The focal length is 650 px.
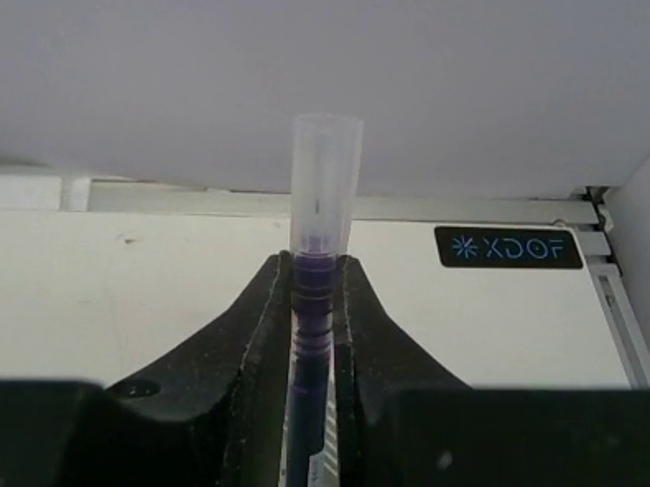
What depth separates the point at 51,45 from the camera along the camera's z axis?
36.2 cm

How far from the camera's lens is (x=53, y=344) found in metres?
0.371

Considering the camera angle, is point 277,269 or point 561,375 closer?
point 277,269

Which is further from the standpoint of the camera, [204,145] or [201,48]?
[204,145]

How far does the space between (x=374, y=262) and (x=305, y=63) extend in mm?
141

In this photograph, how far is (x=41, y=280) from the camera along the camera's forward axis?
391 mm

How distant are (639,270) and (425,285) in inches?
7.35

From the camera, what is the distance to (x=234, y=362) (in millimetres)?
87

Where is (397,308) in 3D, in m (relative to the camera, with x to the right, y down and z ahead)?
(0.047, 0.042, 0.424)

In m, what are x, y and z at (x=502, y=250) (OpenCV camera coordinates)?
(0.129, 0.005, 0.465)

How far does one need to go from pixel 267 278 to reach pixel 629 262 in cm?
45.5

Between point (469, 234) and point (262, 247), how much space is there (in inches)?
6.01

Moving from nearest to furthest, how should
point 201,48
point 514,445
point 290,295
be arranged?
point 514,445 → point 290,295 → point 201,48

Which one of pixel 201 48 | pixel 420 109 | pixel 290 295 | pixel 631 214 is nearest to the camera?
pixel 290 295

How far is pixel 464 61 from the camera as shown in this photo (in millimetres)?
394

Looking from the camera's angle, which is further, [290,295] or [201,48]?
[201,48]

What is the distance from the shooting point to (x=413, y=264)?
446 mm

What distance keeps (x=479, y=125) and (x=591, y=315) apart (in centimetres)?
15.4

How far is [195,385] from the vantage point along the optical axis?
0.256ft

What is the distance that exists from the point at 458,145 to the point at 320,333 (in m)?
0.342

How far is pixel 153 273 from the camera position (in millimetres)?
406

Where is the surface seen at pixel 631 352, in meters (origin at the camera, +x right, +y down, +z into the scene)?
(0.218, 0.078, 0.457)

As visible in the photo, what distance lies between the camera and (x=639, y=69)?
41.0 cm
